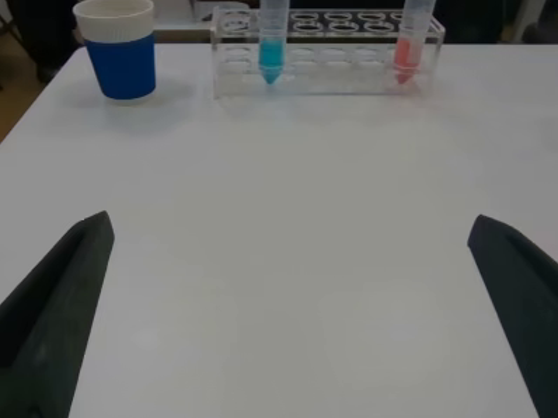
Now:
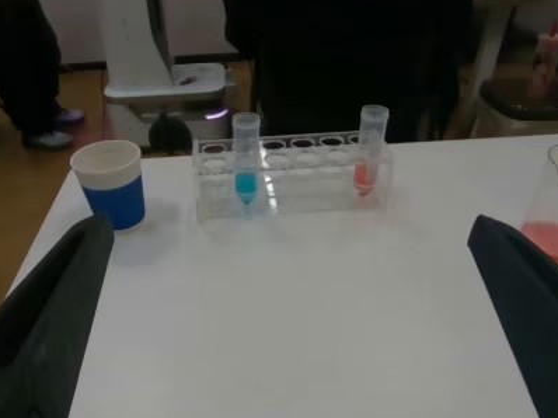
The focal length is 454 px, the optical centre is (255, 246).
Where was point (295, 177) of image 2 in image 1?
[326, 58]
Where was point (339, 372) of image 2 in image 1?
[370, 241]
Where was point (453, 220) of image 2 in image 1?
[504, 113]
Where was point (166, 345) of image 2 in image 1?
[169, 205]
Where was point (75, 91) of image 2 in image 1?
hidden
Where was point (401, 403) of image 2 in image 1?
[442, 274]
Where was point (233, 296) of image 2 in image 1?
[249, 165]
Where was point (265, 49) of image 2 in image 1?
out of view
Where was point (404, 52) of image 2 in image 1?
out of view
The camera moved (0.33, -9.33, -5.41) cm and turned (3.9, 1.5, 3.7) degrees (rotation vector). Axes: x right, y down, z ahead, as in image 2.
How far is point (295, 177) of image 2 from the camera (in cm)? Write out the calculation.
In image 1: (326, 58)
Lens distortion: small
Without the rotation = (326, 58) rotated by (-3.9, -1.5, -3.7) degrees = (301, 90)
Parallax in y = 90 - 177 = -87 px
Pixels from centre = 90 - 246 = -156 px
Depth = (focal length · move down - pixels from centre · move ahead) / parallax = (454 · (-9.33) - (-156) · (-5.41)) / (-87) = (-4235.82 - 843.96) / (-87) = -5079.78 / (-87) = 58.4 cm
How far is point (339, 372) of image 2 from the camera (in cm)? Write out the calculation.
In image 1: (370, 241)
Lens distortion: small
Without the rotation = (370, 241) rotated by (-3.9, -1.5, -3.7) degrees = (358, 265)
Parallax in y = 265 - 372 = -107 px
Pixels from centre = 265 - 246 = 19 px
Depth = (focal length · move down - pixels from centre · move ahead) / parallax = (454 · (-9.33) - 19 · (-5.41)) / (-107) = (-4235.82 - (-102.79)) / (-107) = -4133.03 / (-107) = 38.6 cm
